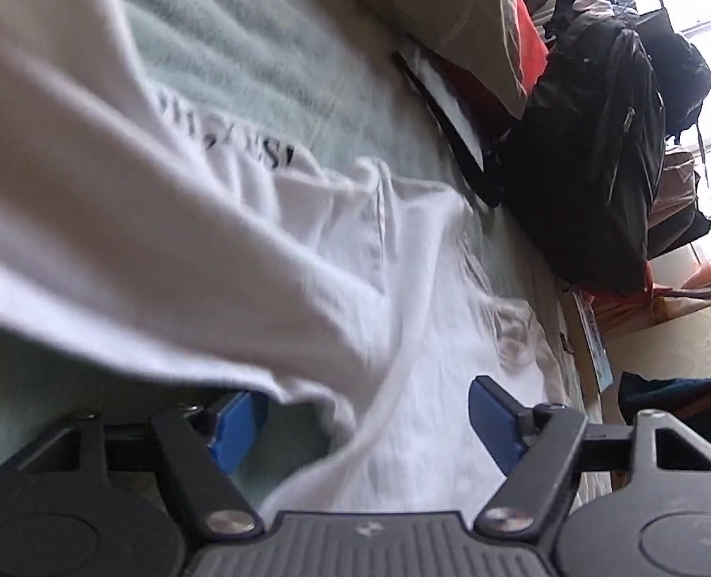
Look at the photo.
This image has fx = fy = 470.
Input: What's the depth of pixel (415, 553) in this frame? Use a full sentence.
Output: The range from the camera to pixel (415, 553) is 5.1 centimeters.
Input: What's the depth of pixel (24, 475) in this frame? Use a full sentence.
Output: The range from the camera to pixel (24, 475) is 5.9 centimeters.
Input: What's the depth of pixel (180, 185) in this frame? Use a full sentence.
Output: The range from the camera to pixel (180, 185) is 10.9 centimeters.
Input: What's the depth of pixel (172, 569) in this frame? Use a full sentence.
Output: The range from the camera to pixel (172, 569) is 4.9 centimeters.
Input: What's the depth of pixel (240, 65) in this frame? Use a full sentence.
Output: The range from the camera to pixel (240, 65) is 19.0 centimeters.
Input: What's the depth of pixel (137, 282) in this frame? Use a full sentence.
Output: The range from the camera to pixel (137, 282) is 10.6 centimeters.
